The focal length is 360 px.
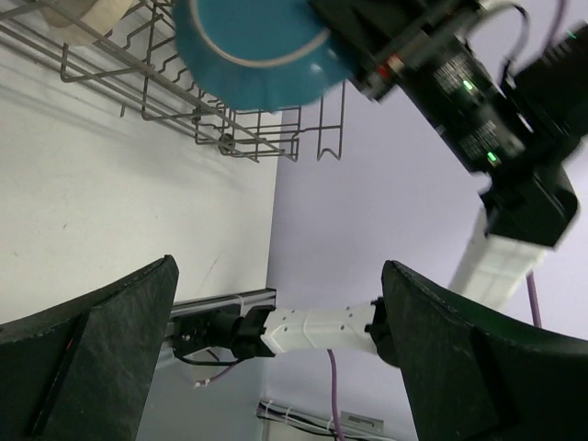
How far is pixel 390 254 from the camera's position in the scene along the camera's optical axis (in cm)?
84.4

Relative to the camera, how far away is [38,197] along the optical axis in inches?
15.17

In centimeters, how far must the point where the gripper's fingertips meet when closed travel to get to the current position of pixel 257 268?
72.7

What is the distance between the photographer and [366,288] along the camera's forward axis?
33.92 inches

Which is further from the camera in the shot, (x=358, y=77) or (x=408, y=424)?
(x=408, y=424)

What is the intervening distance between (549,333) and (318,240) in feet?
2.771

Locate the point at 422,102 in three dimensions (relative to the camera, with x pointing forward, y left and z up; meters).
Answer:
(0.302, -0.109, 0.102)

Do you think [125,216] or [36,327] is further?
[125,216]

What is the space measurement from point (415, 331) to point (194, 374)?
0.637m

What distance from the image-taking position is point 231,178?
735 mm

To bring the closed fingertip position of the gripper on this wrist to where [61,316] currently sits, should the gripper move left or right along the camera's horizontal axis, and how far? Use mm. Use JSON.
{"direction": "left", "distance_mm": 50}

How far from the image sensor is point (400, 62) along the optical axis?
0.274 meters

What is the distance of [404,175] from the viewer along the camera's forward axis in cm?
84.4

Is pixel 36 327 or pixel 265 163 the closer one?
pixel 36 327

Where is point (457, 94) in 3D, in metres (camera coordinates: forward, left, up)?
(0.284, -0.132, 0.103)

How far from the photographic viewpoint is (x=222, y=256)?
28.54 inches

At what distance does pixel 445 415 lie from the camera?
0.288 feet

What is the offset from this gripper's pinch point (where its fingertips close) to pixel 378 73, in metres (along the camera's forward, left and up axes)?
(0.136, -0.074, 0.137)

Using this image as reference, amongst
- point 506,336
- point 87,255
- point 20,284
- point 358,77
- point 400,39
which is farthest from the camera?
point 87,255

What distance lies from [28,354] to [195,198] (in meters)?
0.584

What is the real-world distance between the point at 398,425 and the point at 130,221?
736 millimetres

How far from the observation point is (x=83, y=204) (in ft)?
1.427

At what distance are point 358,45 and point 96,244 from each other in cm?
38.9

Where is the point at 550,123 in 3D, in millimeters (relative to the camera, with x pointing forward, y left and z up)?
(271, -197, 76)

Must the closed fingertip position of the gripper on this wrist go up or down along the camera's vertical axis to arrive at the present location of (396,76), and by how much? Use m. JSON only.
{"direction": "up", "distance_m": 0.132}

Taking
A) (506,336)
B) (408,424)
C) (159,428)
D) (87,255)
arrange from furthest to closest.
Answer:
1. (408,424)
2. (159,428)
3. (87,255)
4. (506,336)

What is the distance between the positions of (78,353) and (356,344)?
1.549ft
